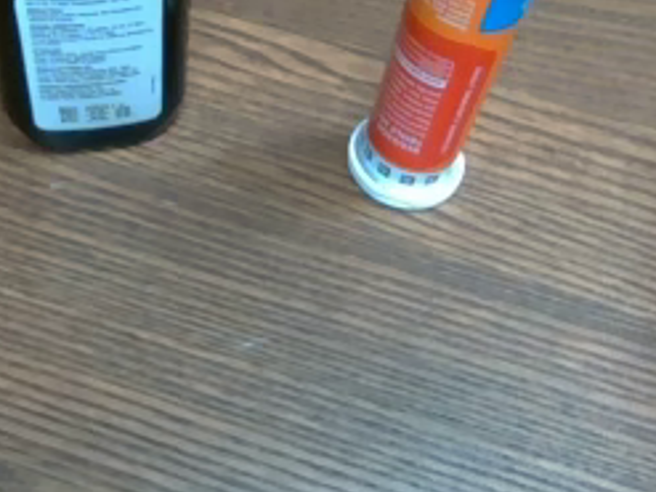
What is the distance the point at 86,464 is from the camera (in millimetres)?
194

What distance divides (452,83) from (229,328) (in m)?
0.082

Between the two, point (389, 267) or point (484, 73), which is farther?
point (389, 267)

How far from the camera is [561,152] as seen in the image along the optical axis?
0.273m

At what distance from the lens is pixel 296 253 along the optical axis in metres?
0.236

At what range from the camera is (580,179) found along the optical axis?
0.268m

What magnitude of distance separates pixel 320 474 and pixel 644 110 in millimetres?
168

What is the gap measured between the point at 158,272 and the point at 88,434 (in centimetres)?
4.7

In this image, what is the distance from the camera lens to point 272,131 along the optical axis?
25.8cm

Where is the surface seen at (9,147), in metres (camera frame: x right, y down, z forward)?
(-0.091, -0.028, 0.239)

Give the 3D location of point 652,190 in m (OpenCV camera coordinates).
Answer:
(0.098, -0.017, 0.270)

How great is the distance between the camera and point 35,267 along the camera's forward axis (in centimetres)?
22.0

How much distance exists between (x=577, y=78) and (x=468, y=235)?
8.1 centimetres

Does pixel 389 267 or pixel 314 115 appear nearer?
pixel 389 267

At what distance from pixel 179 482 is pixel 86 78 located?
4.08 inches

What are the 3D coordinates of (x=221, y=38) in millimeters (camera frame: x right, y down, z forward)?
(-35, -67, 277)

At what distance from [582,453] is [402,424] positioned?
1.79 inches

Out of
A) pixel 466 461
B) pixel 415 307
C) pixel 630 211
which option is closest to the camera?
pixel 466 461

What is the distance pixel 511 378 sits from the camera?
0.740ft

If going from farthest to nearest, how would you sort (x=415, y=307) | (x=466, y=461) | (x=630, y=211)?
1. (x=630, y=211)
2. (x=415, y=307)
3. (x=466, y=461)

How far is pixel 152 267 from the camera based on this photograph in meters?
0.226

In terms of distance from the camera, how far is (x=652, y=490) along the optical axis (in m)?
0.215
